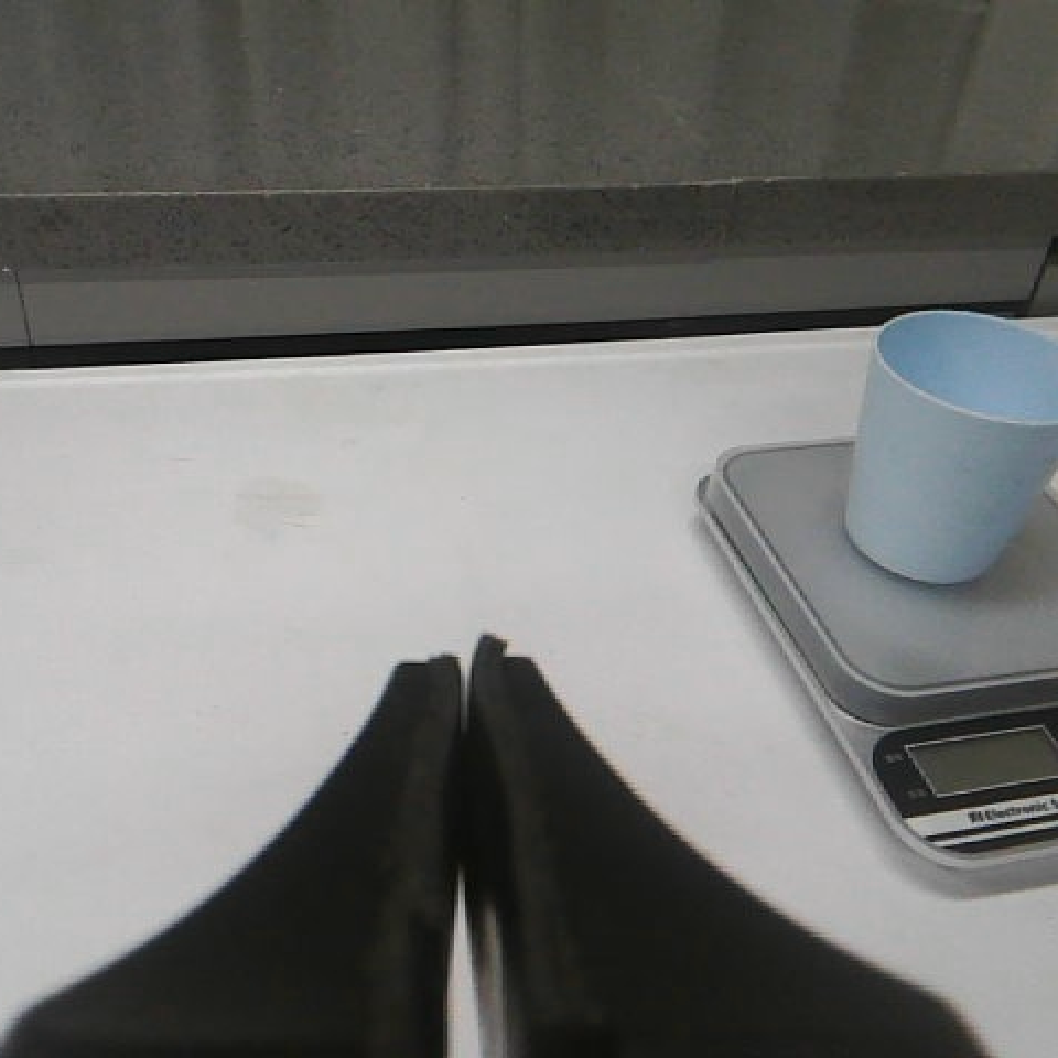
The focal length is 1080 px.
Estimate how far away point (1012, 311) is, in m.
0.69
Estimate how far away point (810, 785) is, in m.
0.38
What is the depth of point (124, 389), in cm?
56.4
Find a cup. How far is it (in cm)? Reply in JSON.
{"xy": [964, 452], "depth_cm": 36.7}
